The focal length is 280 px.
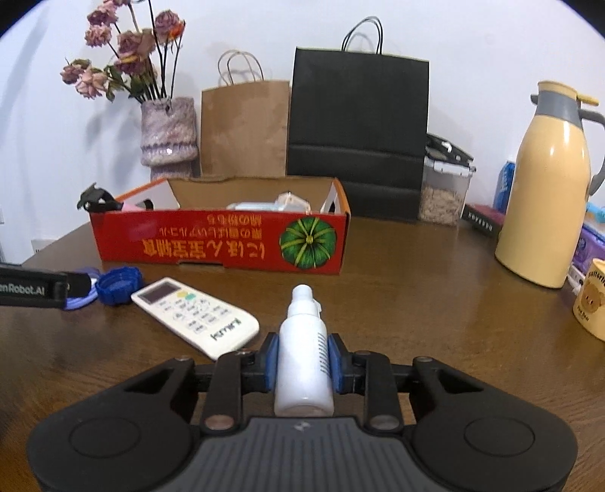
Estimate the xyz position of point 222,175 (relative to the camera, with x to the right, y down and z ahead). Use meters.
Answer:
(-0.173, -0.209, 0.554)

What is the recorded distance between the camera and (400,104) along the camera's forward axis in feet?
1.345

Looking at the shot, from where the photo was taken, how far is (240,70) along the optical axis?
0.496 meters

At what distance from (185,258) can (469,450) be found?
12.51 inches

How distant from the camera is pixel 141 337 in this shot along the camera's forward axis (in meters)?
0.198

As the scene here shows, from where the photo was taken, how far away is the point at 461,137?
51.1 centimetres

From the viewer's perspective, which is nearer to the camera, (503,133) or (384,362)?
(384,362)

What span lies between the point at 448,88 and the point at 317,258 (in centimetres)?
52.5

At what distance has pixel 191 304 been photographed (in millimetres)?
211

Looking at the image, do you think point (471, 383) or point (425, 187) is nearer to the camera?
point (471, 383)

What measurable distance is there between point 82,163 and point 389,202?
0.891 meters

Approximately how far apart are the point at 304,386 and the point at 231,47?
68.5cm

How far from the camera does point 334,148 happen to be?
465mm

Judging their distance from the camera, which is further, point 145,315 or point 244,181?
point 244,181

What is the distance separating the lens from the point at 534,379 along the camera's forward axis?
164 millimetres

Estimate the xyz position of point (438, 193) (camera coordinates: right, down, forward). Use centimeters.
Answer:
(26.1, -15.4, 48.5)

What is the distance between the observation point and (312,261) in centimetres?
29.7

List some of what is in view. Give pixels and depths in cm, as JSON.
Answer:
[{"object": "white spray bottle", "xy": [304, 363], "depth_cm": 11.4}, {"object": "red box", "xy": [223, 242], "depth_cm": 29.1}]
